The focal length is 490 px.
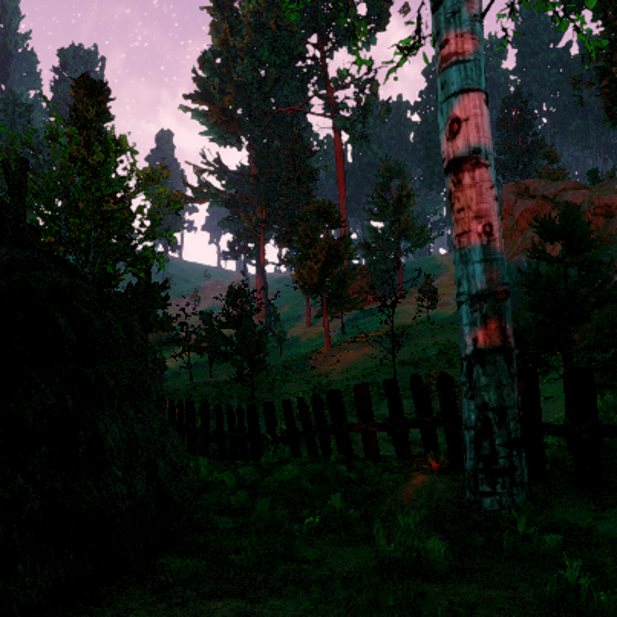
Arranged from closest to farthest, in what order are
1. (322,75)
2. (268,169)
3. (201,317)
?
1. (201,317)
2. (268,169)
3. (322,75)

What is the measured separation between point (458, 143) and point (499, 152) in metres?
72.0

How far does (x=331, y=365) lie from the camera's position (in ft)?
110

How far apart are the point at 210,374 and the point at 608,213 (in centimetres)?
3380

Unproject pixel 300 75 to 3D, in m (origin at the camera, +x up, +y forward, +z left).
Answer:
(32.92, 71.36, 1.09)

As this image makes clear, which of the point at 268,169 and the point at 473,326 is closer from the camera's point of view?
the point at 473,326

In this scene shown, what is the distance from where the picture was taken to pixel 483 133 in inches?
205

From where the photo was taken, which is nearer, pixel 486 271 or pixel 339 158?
pixel 486 271

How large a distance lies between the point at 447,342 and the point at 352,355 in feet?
21.1

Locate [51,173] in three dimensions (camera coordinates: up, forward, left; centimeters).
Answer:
(708, 2623, 1360)

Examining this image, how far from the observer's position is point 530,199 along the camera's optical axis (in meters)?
38.2

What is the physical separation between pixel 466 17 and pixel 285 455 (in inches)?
254

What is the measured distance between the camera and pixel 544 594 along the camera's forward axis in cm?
306

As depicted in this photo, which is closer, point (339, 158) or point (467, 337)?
point (467, 337)

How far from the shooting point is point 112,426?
4.18 m

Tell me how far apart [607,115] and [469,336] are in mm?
42425

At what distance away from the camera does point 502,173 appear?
227 ft

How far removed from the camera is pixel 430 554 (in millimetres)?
3665

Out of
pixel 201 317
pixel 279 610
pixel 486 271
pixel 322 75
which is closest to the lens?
pixel 279 610

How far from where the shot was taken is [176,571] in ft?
11.7

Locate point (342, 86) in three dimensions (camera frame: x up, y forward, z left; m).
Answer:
(27.31, 62.03, -4.16)

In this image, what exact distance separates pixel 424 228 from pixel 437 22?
55.0 m

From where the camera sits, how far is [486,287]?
5.14 metres
